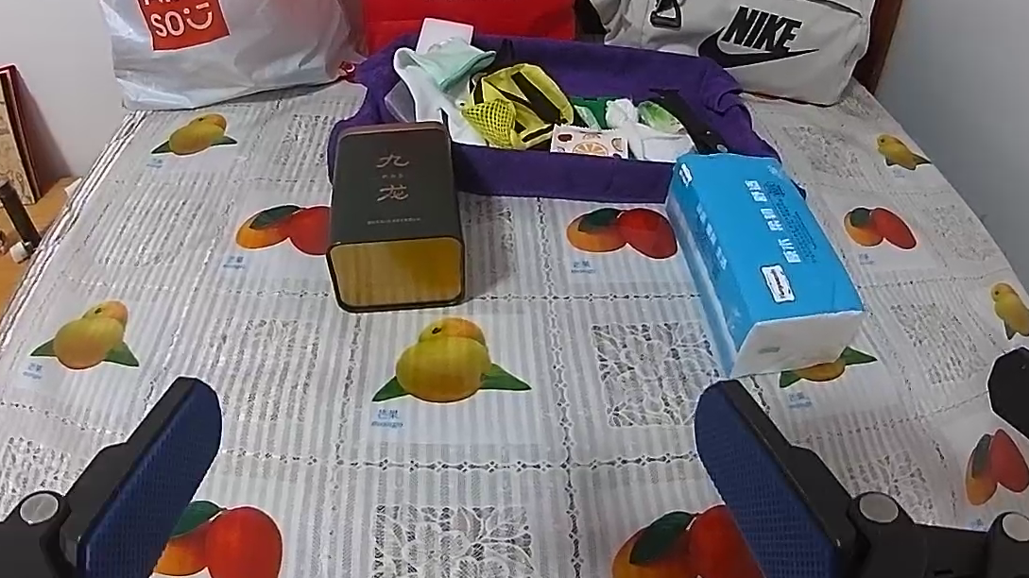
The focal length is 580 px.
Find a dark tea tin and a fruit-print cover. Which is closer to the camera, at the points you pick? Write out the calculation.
Dark tea tin: at (392, 205), depth ≈ 34.6 cm
Fruit-print cover: at (469, 554), depth ≈ 24.9 cm
Compare the depths: 24.9 < 34.6
Answer: fruit-print cover
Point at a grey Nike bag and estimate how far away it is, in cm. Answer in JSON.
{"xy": [742, 8], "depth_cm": 52.3}
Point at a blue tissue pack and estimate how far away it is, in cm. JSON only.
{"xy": [761, 253], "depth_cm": 31.8}
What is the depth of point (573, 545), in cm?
25.0
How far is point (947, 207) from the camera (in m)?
0.439
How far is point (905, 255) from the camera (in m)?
0.391
